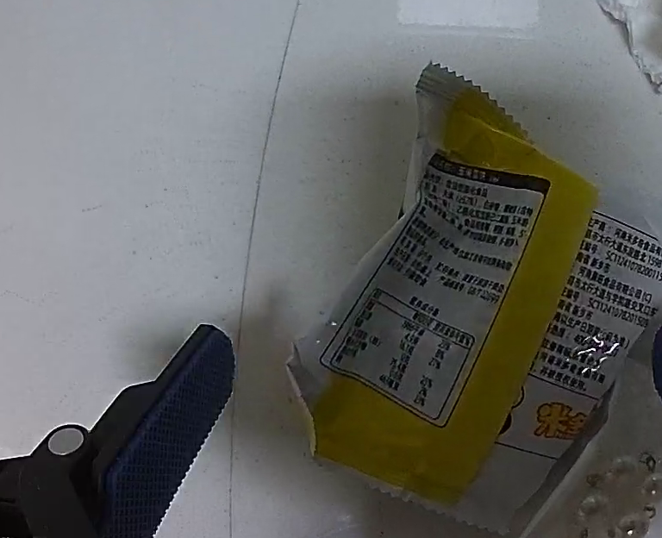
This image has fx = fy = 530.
pixel of the white desk	102,139
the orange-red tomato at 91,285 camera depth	not in the image
the yellow snack wrapper at 446,311 camera depth	125mm
